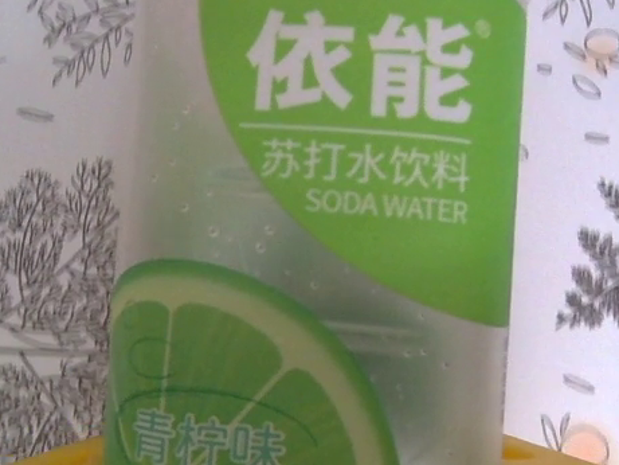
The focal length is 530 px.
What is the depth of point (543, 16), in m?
0.120
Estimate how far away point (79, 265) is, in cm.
11.8
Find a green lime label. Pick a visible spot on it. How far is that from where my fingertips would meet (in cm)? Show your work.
Where the fingertips would meet: at (285, 455), depth ≈ 9.4 cm
Green lime label: at (368, 88), depth ≈ 6.1 cm
Forward = object depth − fingertip depth = 6.1 − 9.4 = -3.3 cm
Right of the fingertips ≈ 0.9 cm
Down from the fingertips ≈ -5.5 cm
Total distance = √(forward² + right² + down²) = √((-3.3)² + 0.9² + (-5.5)²) = 6.5 cm
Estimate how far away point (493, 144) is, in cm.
6.2
